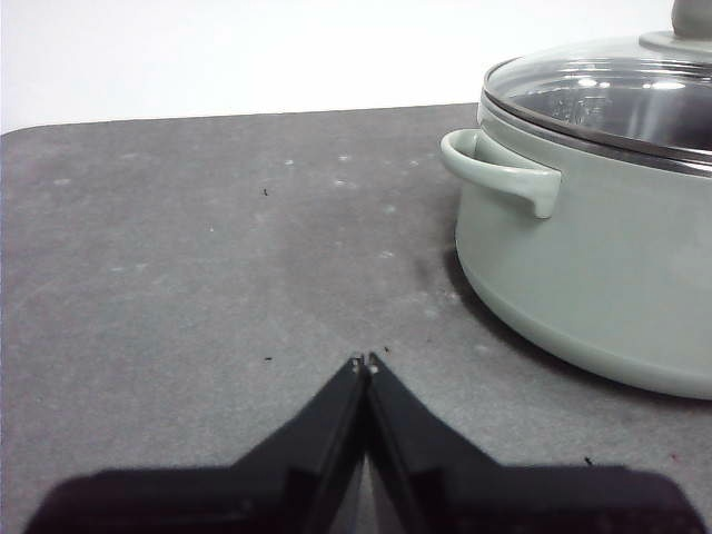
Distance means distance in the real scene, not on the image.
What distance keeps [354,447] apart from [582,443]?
0.619ft

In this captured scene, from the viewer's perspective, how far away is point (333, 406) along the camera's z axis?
99 mm

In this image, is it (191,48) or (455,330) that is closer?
(455,330)

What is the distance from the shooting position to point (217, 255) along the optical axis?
40.7 cm

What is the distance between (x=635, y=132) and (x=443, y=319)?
190 millimetres

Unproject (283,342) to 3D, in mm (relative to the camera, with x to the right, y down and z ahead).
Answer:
(-51, 47, 319)

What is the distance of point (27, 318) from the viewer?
0.336 m

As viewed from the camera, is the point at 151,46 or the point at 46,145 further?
the point at 151,46

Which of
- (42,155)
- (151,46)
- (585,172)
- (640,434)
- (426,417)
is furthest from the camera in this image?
(151,46)

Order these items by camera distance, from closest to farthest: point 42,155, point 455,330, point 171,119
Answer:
point 455,330 < point 42,155 < point 171,119

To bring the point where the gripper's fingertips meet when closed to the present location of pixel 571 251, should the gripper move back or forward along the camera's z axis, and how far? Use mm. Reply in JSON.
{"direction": "forward", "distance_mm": 113}

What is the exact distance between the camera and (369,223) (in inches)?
17.84

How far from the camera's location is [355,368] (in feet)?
0.389

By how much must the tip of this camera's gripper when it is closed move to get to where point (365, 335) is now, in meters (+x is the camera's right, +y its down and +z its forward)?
(0.001, 0.017, 0.191)

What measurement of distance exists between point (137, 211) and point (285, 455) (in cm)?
44.7

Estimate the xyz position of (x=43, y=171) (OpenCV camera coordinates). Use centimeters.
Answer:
(-35.1, -10.5, 55.6)

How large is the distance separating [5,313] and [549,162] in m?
0.355

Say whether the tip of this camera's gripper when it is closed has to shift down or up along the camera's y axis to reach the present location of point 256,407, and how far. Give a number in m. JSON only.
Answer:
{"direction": "down", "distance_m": 0.049}

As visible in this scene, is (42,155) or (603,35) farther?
(603,35)

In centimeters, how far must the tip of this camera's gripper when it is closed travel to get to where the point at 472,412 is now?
15.8

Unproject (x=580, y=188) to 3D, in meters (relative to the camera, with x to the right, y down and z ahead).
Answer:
(0.099, -0.036, 0.233)

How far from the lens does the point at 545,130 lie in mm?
242

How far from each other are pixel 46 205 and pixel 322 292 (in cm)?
30.8

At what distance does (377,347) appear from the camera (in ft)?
1.031

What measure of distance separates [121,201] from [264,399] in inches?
12.18

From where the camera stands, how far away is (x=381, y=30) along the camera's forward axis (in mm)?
726

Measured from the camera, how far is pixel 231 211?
47.4 cm
